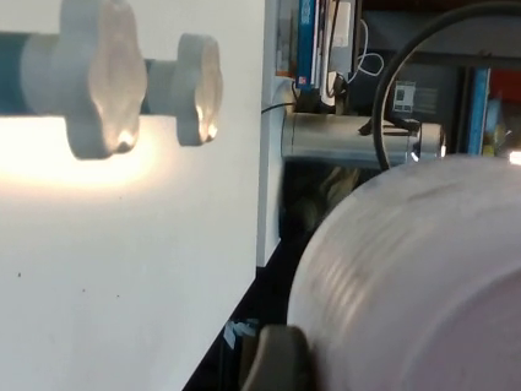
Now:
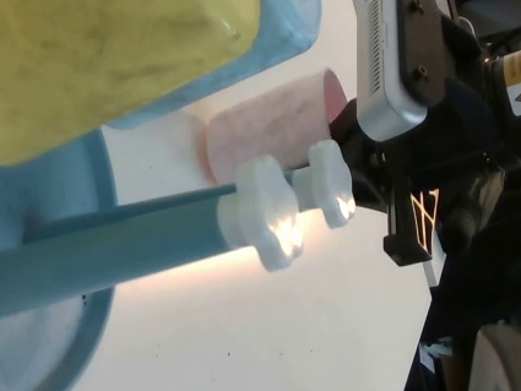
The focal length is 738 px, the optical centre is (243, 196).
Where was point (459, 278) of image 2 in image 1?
[283, 270]
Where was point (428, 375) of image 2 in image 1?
[227, 350]
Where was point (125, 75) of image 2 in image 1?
out of view
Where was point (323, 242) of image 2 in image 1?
[164, 187]
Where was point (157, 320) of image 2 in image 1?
out of view
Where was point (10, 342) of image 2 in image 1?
out of view
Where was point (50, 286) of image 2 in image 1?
out of view
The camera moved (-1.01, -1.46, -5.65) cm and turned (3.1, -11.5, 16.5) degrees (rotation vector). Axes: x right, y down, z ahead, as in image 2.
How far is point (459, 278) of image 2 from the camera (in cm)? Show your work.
Match in image 1: (283, 270)
Lens distortion: small
Corrected for the turn = (283, 270) rotated by (-3.1, 11.5, -16.5) degrees = (460, 277)
Parallax in x = 460 - 459 = 1 px, too small to triangulate
Estimated depth ≈ 180.0 cm
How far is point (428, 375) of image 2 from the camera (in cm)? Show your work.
Match in image 1: (227, 350)
Lens distortion: small
Corrected for the turn = (227, 350) rotated by (-3.1, 11.5, -16.5) degrees = (428, 372)
Parallax in y = 372 - 375 = -3 px, too small to triangulate
Estimated depth ≈ 262.2 cm
